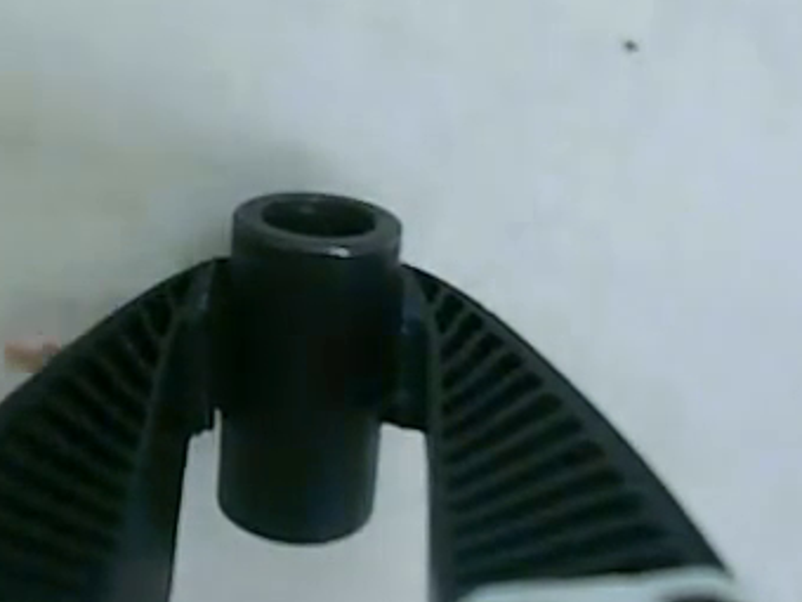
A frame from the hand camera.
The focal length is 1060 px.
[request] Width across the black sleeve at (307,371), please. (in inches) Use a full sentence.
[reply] A gripper closing on the black sleeve at (307,371) needs an opening of about 0.8 in.
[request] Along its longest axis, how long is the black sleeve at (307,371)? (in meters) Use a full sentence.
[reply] The physical length of the black sleeve at (307,371) comes to roughly 0.042 m.
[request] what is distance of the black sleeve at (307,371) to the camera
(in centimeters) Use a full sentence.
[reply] In camera coordinates, the black sleeve at (307,371) has a depth of 12.1 cm.
